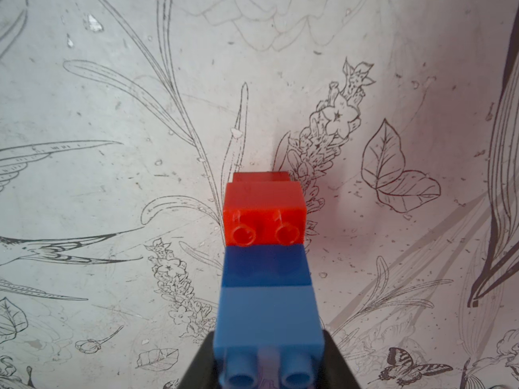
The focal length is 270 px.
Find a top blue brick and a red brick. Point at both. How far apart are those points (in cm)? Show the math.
Top blue brick: at (268, 315), depth ≈ 8.6 cm
Red brick: at (264, 216), depth ≈ 10.3 cm
Gap across the image ≈ 2.8 cm
Depth gap = 10.3 - 8.6 = 1.7 cm
Distance = √(gap across the image² + depth gap²) = √(2.8² + 1.7²) = 3.3 cm
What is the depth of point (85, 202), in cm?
16.0
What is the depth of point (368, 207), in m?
0.173
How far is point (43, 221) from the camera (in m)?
0.165
